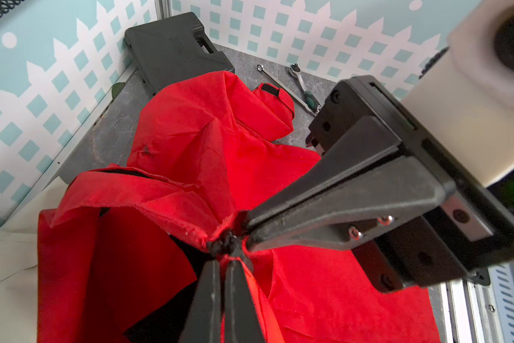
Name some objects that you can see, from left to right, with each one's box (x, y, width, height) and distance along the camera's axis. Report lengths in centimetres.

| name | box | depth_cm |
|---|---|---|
| black plastic tool case | [125, 12, 110, 83] | 55.9 |
| metal wrench | [288, 63, 33, 50] | 63.7 |

